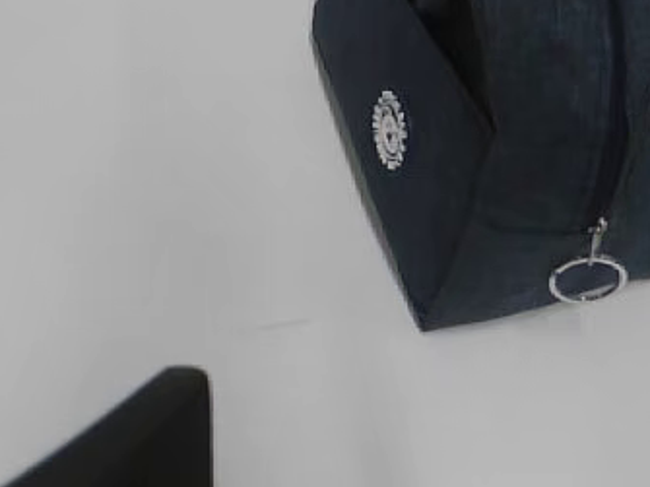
the zipped lunch bag at pixel 499,20 side-to-side offset from the jaws = 1.4 cm right
wrist cam up-down from the gripper's centerline to the zipped lunch bag at pixel 499,20 = 1.2 cm up
tool tip to the zipped lunch bag at pixel 499,20 along axis = 19.1 cm
